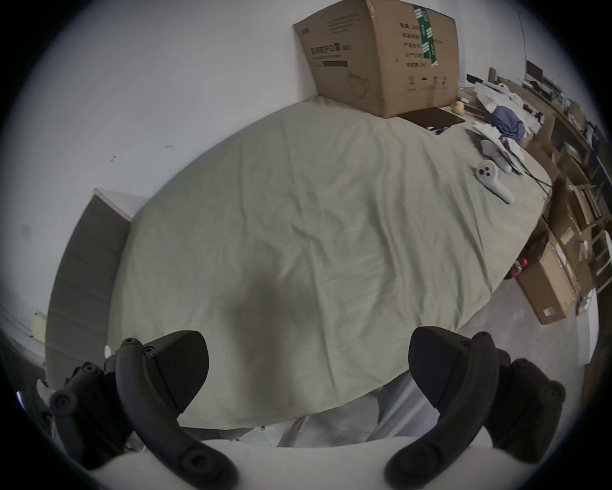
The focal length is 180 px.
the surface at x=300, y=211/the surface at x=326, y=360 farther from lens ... The surface at x=300, y=211.
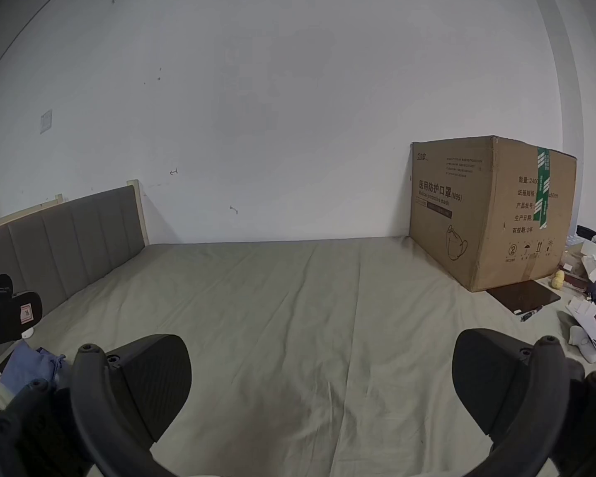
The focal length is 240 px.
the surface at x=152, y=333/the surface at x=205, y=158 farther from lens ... The surface at x=205, y=158.
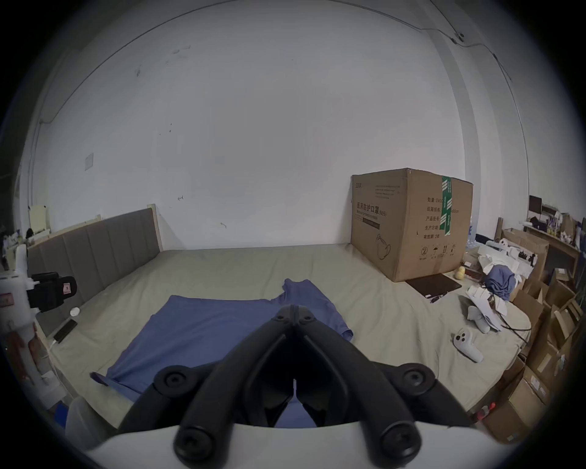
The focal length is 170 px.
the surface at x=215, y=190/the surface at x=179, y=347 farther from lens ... The surface at x=215, y=190.
